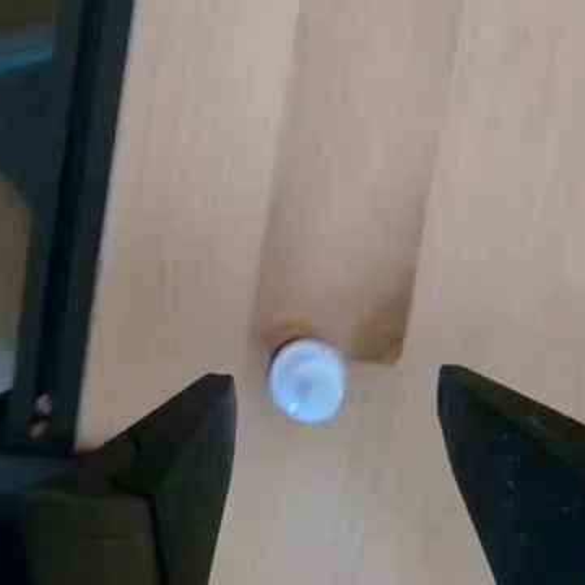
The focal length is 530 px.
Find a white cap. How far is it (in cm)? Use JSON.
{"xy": [309, 366], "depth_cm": 11.7}
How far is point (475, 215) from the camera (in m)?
0.161
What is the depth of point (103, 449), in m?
0.069
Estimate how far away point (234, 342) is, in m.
0.156
